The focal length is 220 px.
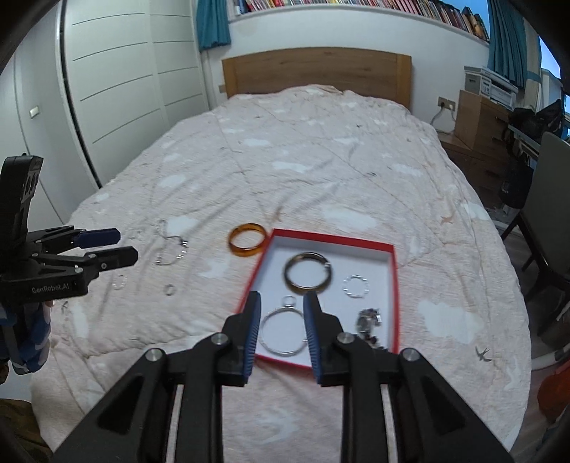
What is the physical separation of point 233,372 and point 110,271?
0.488 m

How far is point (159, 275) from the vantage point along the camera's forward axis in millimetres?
357

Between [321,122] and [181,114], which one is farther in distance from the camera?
[181,114]

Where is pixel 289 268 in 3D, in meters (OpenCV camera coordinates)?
(0.011, 0.045, 0.348)

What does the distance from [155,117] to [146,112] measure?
0.102 meters

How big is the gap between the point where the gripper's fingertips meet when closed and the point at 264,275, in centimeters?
21.7

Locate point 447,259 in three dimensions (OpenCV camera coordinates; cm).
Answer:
(29.9, 3.5, 31.4)

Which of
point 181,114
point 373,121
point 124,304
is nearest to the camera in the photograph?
point 124,304

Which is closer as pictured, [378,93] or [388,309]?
[388,309]

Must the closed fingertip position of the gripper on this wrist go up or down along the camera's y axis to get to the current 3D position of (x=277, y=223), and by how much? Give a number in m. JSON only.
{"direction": "up", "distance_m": 0.069}

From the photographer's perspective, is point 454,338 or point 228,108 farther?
point 228,108

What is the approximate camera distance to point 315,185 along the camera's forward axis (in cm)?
52.3

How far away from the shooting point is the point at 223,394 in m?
0.212

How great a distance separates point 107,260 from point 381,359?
20.3 cm

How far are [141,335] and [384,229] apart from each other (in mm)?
471

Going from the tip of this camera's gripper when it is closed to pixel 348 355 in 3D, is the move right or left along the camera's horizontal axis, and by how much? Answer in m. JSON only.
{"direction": "right", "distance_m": 0.023}

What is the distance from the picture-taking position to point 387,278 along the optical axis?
0.315 metres

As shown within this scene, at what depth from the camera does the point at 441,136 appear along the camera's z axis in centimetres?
118.1

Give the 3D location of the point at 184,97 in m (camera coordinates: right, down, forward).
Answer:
(-0.847, -1.238, 1.456)

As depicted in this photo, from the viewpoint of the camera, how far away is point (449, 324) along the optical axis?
232mm

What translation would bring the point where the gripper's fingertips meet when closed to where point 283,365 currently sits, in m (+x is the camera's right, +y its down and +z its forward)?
(0.000, 0.110, 0.099)

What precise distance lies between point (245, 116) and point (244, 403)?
1278 millimetres

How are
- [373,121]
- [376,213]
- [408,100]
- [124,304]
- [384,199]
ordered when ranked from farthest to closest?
[408,100] > [373,121] > [384,199] > [376,213] > [124,304]

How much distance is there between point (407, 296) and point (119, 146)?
160.1cm

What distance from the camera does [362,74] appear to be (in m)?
1.210

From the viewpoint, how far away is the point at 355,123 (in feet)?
2.924

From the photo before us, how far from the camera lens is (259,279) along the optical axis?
1.097 ft
